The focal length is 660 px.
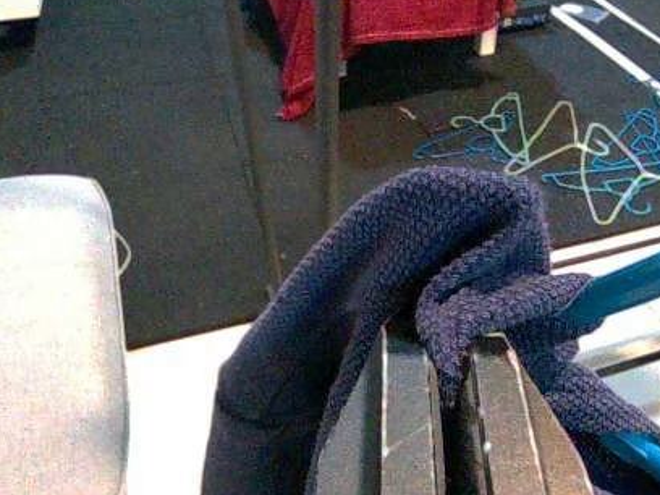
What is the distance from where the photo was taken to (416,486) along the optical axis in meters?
0.064

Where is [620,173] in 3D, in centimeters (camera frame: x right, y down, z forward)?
(69.2, -17.4, 148.7)

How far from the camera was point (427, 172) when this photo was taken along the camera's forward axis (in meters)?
0.088

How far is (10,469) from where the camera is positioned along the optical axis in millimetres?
597

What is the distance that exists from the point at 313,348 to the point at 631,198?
149.0cm

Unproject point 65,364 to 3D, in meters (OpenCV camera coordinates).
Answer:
(-0.264, 0.118, 0.687)

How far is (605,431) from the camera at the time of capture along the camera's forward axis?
99mm

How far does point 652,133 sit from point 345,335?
1.739 metres

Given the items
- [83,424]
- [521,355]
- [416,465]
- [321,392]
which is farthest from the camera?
[83,424]

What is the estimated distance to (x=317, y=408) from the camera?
0.119 metres

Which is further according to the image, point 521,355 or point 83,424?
point 83,424

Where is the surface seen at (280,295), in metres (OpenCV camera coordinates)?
(-0.008, 0.008, 0.107)

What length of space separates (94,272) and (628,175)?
1.211 metres

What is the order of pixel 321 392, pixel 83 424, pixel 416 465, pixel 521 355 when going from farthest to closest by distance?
pixel 83 424
pixel 321 392
pixel 521 355
pixel 416 465

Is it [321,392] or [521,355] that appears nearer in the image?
[521,355]

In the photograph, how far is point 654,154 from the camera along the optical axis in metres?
1.537

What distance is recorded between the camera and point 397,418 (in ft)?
0.232

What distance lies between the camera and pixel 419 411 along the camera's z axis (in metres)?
0.072

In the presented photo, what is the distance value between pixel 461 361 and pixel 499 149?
1567mm

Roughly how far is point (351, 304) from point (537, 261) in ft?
0.095

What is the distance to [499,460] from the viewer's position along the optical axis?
6.5cm

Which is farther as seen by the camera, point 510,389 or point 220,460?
point 220,460
